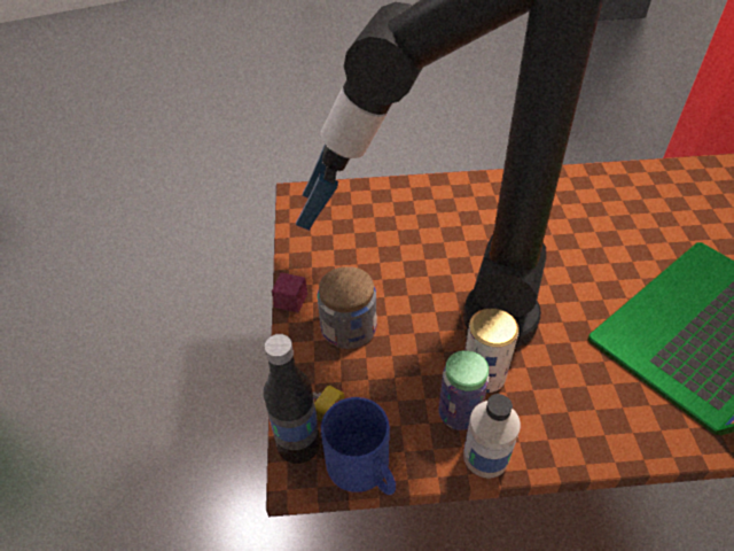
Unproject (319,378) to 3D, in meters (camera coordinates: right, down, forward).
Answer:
(-0.072, 0.155, 0.933)

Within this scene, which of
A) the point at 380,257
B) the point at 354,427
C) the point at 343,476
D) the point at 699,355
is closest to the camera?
the point at 343,476

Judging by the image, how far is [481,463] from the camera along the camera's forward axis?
0.798 m

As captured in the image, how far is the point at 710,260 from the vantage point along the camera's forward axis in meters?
1.067

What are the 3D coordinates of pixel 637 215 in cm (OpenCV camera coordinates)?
(51.0, -11.4, 116.6)

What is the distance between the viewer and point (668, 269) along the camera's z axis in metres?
1.054

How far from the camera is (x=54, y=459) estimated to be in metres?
1.500

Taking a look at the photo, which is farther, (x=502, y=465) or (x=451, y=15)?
(x=502, y=465)

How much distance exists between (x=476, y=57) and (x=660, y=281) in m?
2.006

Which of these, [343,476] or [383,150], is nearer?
[343,476]

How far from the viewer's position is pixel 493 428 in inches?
29.50

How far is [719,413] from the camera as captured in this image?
867 mm

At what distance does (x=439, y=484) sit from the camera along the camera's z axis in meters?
0.817

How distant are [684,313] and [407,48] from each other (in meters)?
0.622

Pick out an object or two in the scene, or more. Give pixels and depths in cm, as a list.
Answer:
- bottle (290, 403): 73.4 cm
- jar (462, 388): 79.1 cm

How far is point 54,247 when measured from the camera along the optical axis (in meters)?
2.002

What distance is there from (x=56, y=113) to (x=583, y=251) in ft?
7.494

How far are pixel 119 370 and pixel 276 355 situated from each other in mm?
1157
